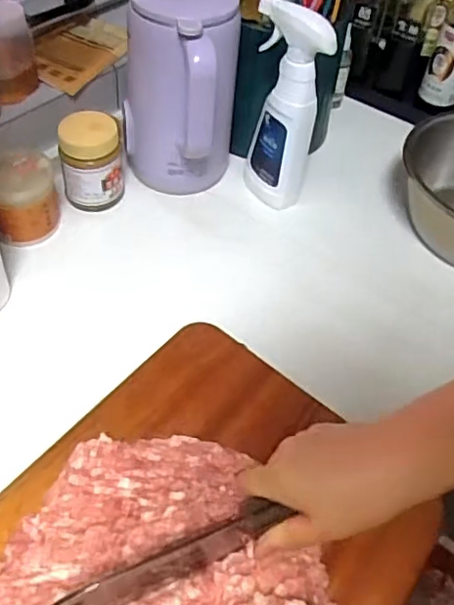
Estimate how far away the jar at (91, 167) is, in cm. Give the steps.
Edges: (88, 110), (94, 212)
Actual size ≈ 13.0 cm
Size in pixels = sqrt((94 - 88)^2 + (212 - 110)^2) = 102 px
Focal length ≈ 590 px
Distance from the camera = focal length * actual size / size in pixels = 590 * 13.0 / 102 = 75.2 cm
